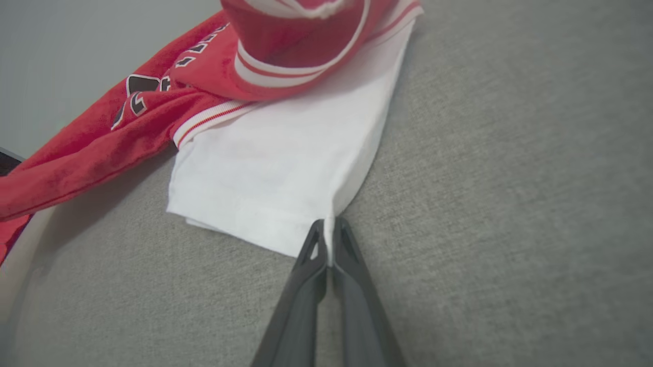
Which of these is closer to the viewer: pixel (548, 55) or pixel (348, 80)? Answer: pixel (548, 55)
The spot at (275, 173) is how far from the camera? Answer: 11.8 centimeters
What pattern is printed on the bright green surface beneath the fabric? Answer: The surface beneath the fabric is plain grey, not bright green, and has no printed pattern.
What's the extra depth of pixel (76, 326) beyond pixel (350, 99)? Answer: 3.8 centimeters
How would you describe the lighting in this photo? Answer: The lighting is soft and rather dim, with a hazy, muted look.
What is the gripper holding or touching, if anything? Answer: The edge of some white fabric
